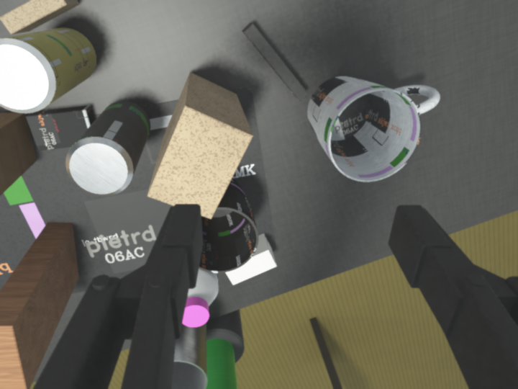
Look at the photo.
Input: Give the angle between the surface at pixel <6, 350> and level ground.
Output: 0 deg
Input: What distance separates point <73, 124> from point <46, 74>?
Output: 5.2 in
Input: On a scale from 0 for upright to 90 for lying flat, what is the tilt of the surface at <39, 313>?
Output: 0 deg
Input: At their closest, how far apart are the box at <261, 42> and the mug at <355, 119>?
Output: 0.4 in
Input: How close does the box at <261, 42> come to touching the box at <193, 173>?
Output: 1.9 in
